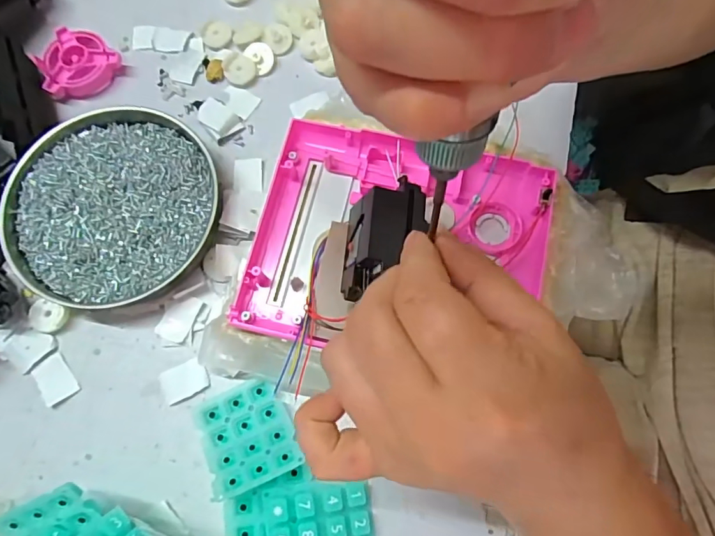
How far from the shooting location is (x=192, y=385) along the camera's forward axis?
294 millimetres

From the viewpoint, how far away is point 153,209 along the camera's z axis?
30.9 cm

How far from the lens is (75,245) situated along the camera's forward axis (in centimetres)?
30.6

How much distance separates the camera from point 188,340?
0.988 ft

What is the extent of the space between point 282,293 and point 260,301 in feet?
0.043

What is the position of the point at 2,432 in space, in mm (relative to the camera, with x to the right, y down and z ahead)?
(-215, 100, 290)

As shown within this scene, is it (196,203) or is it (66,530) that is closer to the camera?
(66,530)

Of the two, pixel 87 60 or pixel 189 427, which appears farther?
pixel 87 60

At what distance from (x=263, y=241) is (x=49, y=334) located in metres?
0.151

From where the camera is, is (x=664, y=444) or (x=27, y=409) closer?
(x=27, y=409)

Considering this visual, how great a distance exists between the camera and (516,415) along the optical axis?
14.0 centimetres

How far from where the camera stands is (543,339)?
0.169 meters

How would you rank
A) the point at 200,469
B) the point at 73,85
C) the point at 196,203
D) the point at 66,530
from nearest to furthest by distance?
the point at 66,530 → the point at 200,469 → the point at 196,203 → the point at 73,85

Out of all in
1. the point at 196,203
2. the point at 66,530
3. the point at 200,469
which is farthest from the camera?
the point at 196,203

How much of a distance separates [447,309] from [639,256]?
0.959ft

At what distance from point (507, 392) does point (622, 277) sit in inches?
6.69

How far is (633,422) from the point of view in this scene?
34.7 centimetres

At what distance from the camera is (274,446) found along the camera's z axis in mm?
271

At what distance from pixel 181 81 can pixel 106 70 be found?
0.176 ft

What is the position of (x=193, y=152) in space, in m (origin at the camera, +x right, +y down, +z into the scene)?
(-0.110, -0.077, 0.319)

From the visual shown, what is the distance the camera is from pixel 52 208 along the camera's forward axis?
30.9cm

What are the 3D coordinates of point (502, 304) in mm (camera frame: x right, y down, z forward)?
(54, 13, 178)

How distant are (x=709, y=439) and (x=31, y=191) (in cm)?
47.0
